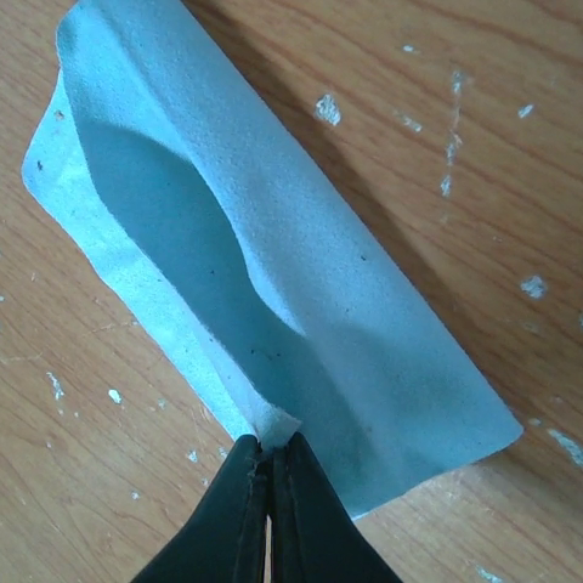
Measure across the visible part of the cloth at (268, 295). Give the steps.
Physical size ~ 12.4 cm
Endpoints: (56, 37), (422, 481)
Size in the image = sqrt((422 - 56)**2 + (481 - 37)**2) = 575 px
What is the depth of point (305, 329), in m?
0.09
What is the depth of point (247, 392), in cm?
9.8
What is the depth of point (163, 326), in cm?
12.3
